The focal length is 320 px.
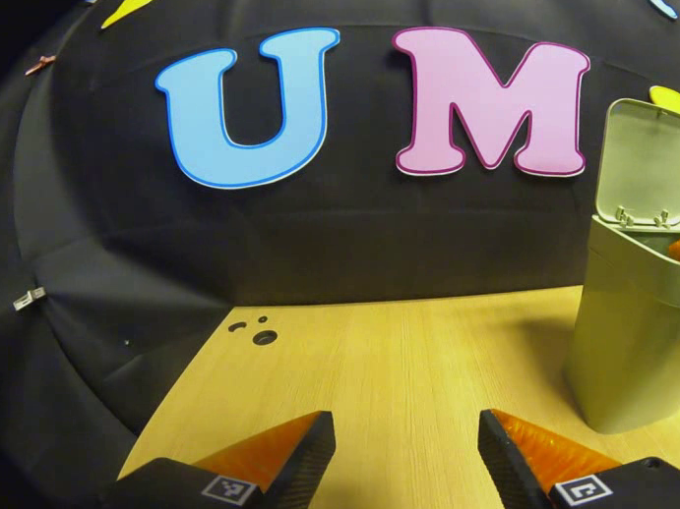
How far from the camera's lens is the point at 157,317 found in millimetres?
669

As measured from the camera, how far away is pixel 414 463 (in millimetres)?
286

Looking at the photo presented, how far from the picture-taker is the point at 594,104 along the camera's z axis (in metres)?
0.36

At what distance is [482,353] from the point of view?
46.2 centimetres

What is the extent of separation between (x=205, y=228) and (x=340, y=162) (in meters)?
0.29

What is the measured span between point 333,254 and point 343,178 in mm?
167

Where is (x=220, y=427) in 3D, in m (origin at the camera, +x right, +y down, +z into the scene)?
(-0.189, 0.276, 0.372)

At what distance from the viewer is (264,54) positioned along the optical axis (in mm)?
388

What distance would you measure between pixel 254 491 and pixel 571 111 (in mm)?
636

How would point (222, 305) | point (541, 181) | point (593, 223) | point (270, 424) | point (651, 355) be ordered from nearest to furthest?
1. point (651, 355)
2. point (593, 223)
3. point (270, 424)
4. point (541, 181)
5. point (222, 305)

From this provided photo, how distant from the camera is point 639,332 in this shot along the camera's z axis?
0.642ft

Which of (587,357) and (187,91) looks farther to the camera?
(187,91)

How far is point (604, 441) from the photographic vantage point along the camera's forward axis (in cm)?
22.1

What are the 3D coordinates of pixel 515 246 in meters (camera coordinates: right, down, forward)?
(0.335, -0.023, 0.540)

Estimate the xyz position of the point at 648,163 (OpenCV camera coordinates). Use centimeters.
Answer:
(38.5, -15.2, 24.3)

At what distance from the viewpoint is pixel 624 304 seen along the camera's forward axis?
0.23 metres

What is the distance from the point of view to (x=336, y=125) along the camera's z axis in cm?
45.2

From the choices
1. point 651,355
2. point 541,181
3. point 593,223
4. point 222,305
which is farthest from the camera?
point 222,305

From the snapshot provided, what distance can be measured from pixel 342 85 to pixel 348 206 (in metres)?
0.23

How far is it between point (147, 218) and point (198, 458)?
0.49m

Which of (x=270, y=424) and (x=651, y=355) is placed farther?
(x=270, y=424)

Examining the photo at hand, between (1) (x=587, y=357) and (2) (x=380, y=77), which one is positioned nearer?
(1) (x=587, y=357)

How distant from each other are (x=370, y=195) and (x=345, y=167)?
67 mm
